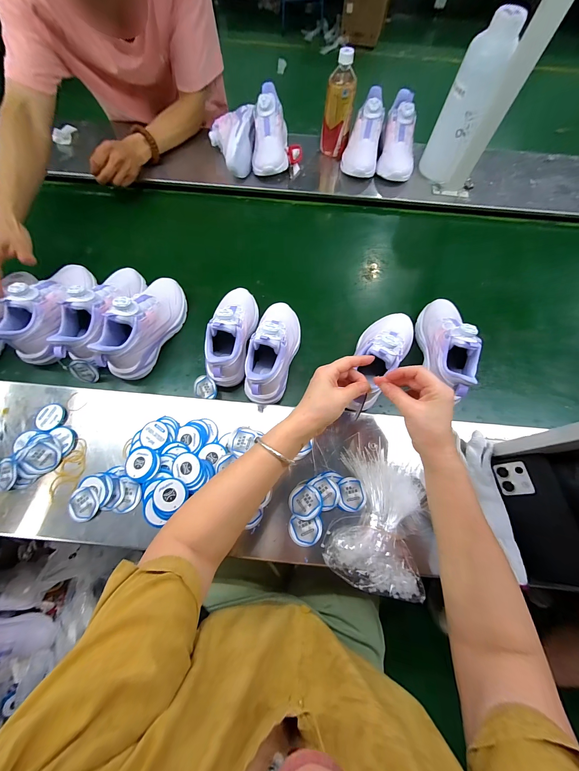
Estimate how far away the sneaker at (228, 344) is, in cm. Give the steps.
Edges: (241, 287), (216, 386)
Physical span parallel to the image plane: about 19.2 cm
Span in the image = sqrt((241 - 216)^2 + (386 - 287)^2) = 102 px
Focal length: about 280 px
Distance = focal length * physical span / span in the image = 280 * 19.2 / 102 = 52.7 cm
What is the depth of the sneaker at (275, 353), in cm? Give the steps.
Edges: (287, 304), (255, 403)
Physical span parallel to the image plane: about 19.0 cm
Span in the image = sqrt((287 - 255)^2 + (403 - 304)^2) = 104 px
Distance = focal length * physical span / span in the image = 280 * 19.0 / 104 = 51.2 cm
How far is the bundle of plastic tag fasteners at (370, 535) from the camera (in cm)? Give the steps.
Edges: (375, 443), (375, 595)
Physical span parallel to the image plane: about 22.7 cm
Span in the image = 595 - 443 = 152 px
Distance = focal length * physical span / span in the image = 280 * 22.7 / 152 = 41.8 cm
